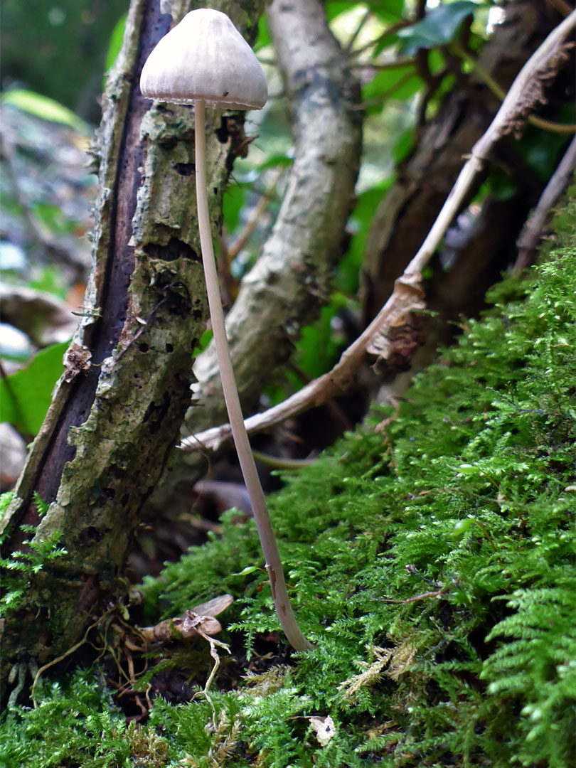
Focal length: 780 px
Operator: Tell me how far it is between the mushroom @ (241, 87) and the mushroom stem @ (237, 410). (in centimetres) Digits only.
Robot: 5.2
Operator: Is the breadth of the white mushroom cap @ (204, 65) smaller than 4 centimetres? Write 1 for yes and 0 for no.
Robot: 1
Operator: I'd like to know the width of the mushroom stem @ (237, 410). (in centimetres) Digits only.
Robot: 0.2
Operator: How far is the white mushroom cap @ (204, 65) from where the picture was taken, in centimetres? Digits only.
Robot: 12.1
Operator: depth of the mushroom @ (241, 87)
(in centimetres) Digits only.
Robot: 12.3
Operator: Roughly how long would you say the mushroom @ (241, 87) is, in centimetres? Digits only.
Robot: 10.3
